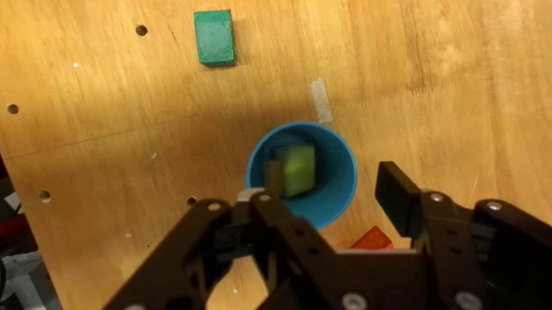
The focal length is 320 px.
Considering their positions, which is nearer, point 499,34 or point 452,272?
point 452,272

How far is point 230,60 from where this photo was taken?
258 mm

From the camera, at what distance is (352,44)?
28.7 cm

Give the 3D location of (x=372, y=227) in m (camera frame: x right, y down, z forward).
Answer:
(0.094, 0.071, 0.314)

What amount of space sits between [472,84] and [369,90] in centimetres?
9.8

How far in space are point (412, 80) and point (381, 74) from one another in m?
0.030

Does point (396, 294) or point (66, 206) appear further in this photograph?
point (66, 206)

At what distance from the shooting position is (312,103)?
0.960ft

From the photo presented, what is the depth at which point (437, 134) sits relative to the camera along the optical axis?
0.304 meters

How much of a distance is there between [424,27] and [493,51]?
7.1 centimetres

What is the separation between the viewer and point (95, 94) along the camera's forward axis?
28.0 centimetres

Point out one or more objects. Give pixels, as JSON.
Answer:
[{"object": "cup", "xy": [330, 195]}, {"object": "yellow block", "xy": [299, 170]}]

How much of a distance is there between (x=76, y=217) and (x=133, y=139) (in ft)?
0.303

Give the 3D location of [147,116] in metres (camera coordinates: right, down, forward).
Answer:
(-0.117, -0.036, 0.286)

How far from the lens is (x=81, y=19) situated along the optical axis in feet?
0.887

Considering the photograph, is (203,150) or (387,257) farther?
(203,150)

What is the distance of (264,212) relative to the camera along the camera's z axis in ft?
0.366

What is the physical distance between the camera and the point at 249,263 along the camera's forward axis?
1.043 ft
